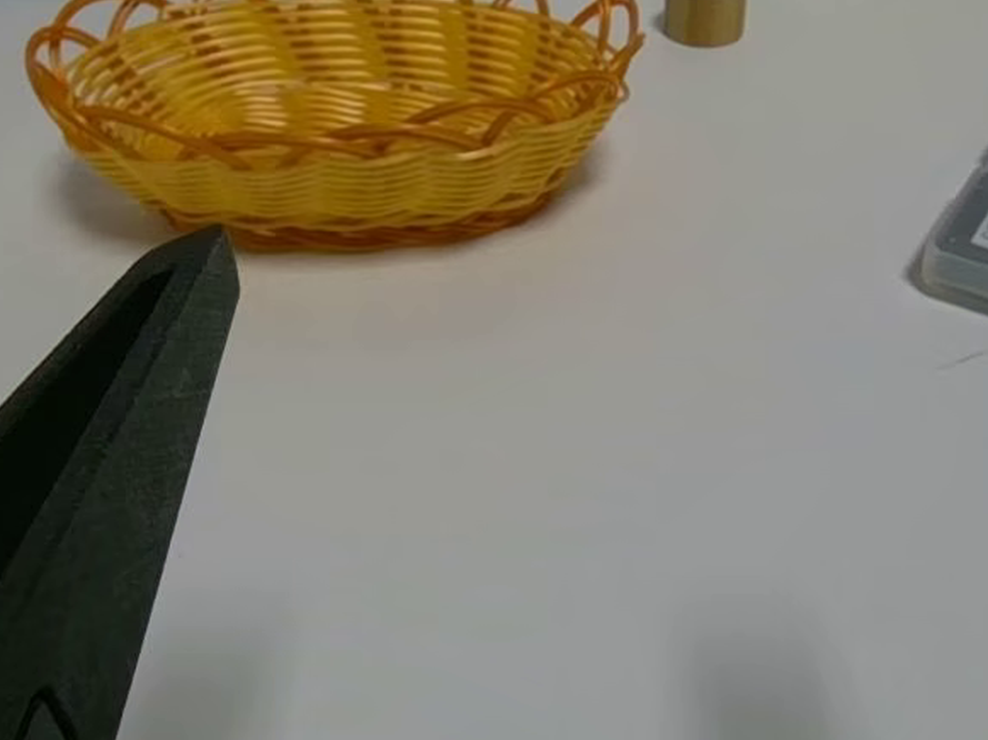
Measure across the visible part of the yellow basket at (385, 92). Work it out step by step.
Real size ~ 16.0 cm
Edges: (54, 119), (622, 81)
Size in the image = sqrt((622 - 54)**2 + (119 - 81)**2) = 569 px
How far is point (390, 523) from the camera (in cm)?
24.8
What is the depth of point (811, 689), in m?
0.212
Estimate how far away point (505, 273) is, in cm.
32.0
